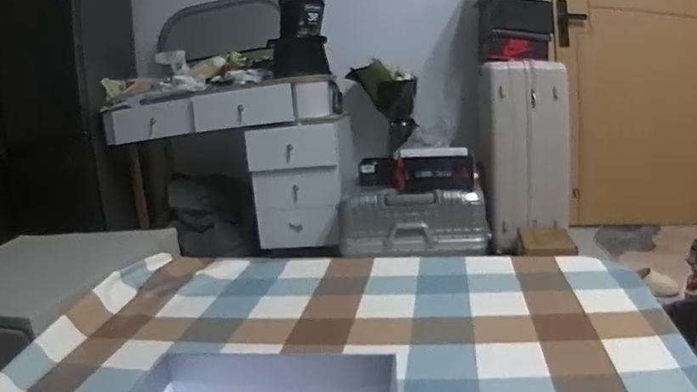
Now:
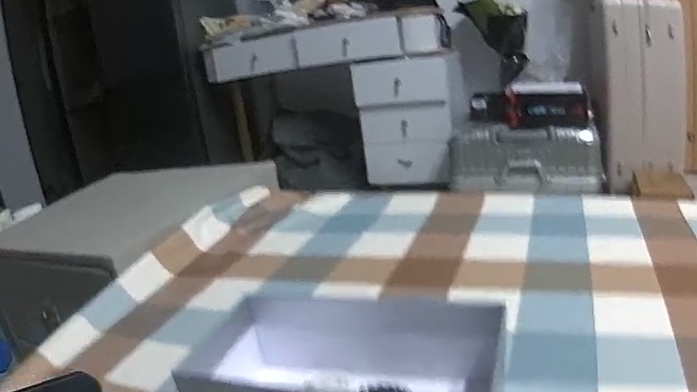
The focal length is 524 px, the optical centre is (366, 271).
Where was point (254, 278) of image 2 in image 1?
[164, 339]
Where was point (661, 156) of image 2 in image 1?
[546, 212]
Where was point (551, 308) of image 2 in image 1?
[438, 358]
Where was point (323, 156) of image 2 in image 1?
[217, 220]
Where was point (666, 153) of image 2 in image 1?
[551, 210]
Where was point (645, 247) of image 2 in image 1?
[524, 301]
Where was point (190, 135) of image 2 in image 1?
[88, 197]
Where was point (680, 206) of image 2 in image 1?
[558, 262]
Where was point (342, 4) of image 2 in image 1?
[239, 70]
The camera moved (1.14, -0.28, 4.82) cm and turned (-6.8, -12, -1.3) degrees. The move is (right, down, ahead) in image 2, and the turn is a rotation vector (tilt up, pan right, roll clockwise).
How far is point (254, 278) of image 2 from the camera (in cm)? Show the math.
Match in image 1: (164, 339)
Lens distortion: too large to triangulate
Depth ≈ 54.6 cm
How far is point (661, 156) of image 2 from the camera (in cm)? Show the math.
Match in image 1: (546, 212)
Lens distortion: too large to triangulate
Depth ≈ 151.3 cm
